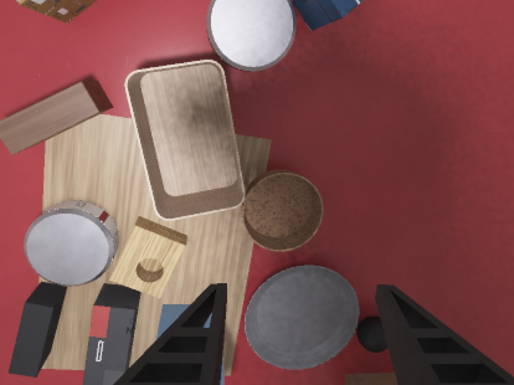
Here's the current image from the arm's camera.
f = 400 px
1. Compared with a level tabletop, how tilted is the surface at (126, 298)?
about 90 deg
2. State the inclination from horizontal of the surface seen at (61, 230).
about 0 deg
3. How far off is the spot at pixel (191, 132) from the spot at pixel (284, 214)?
about 13.9 centimeters
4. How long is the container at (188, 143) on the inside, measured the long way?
about 13.1 centimeters
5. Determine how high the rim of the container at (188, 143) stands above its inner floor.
about 7.3 centimeters
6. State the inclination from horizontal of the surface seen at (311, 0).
about 90 deg
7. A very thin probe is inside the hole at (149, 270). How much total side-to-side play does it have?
about 2.8 centimeters
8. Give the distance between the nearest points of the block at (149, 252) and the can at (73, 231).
about 0.5 centimeters
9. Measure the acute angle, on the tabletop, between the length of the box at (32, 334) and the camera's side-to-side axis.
about 72 deg
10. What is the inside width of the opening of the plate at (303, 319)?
about 13.9 centimeters
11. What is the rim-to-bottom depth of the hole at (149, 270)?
about 2.5 centimeters
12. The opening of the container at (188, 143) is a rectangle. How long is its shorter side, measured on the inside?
about 8.0 centimeters
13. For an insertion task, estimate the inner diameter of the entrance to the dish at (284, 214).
about 8.5 centimeters
